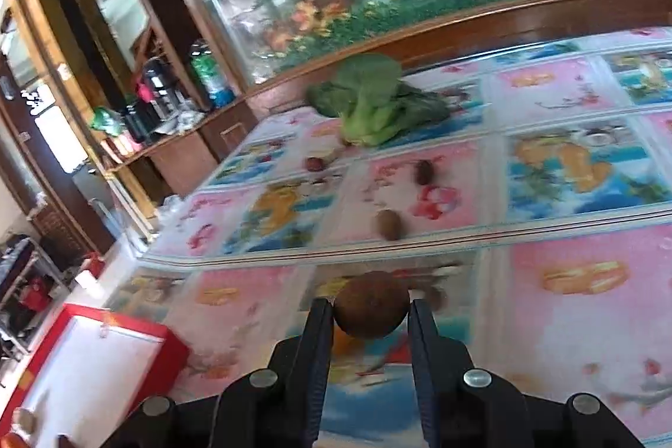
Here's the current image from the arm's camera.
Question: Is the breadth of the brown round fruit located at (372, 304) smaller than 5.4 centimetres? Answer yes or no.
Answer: Yes.

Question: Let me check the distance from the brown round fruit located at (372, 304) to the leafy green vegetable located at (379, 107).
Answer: About 30.1 centimetres.

